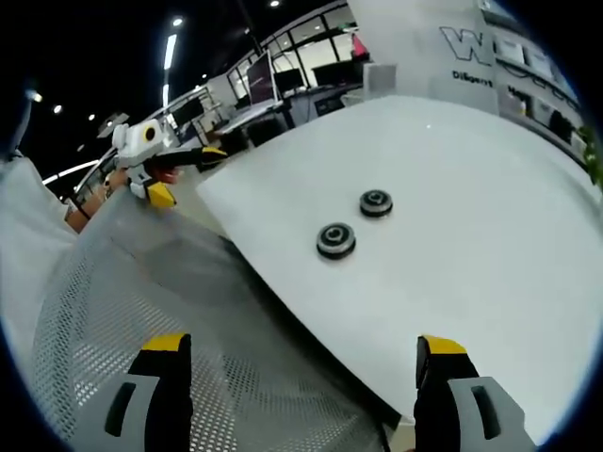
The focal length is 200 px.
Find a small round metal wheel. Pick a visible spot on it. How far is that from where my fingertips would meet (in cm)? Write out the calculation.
Where the fingertips would meet: pixel (309, 332), depth: about 12.5 cm
Small round metal wheel: pixel (335, 242), depth: about 20.5 cm
Ahead = object depth - fingertip depth = 20.5 - 12.5 = 8.0 cm
Right of the fingertips: about 2.9 cm
Down from the fingertips: about -6.0 cm
Total distance = sqrt(ahead^2 + right^2 + down^2) = sqrt(8.0^2 + 2.9^2 + (-6.0)^2) = 10.4 cm
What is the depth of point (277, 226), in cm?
28.2
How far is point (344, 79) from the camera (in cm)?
229.1
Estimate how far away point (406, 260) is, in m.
0.185
